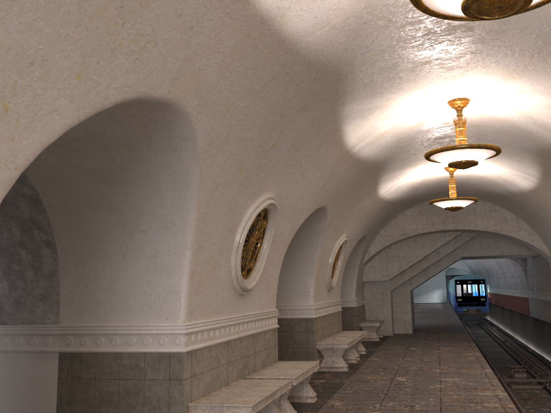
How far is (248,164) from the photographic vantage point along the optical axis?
615 centimetres

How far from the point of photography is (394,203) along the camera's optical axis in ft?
50.2

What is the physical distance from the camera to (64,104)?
3348 millimetres

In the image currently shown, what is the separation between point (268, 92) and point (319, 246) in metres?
6.11

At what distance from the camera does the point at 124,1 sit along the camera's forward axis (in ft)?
10.8

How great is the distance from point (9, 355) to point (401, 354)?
30.9ft

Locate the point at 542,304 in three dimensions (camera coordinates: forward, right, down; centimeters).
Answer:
(1960, 875, 322)

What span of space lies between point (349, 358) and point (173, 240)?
7.64 meters

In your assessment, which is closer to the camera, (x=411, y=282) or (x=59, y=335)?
(x=59, y=335)

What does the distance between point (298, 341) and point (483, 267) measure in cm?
3018

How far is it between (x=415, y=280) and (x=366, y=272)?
2.12m

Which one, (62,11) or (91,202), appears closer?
(62,11)

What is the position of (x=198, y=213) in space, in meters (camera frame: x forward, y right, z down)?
(5.55, -0.70, 0.06)

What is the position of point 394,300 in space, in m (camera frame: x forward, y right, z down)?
(19.73, 3.89, 3.08)

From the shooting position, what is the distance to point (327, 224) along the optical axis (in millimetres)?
10938

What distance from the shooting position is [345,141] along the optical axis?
8.22 meters

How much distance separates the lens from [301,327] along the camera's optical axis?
37.2 feet

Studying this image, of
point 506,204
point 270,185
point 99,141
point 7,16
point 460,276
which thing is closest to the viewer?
point 7,16

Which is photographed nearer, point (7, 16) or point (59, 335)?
point (7, 16)

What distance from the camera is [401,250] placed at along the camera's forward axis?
18.3m

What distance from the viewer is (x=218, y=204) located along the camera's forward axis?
19.5ft

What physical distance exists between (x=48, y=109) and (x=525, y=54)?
5120mm

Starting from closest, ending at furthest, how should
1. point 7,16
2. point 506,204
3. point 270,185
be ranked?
point 7,16
point 270,185
point 506,204
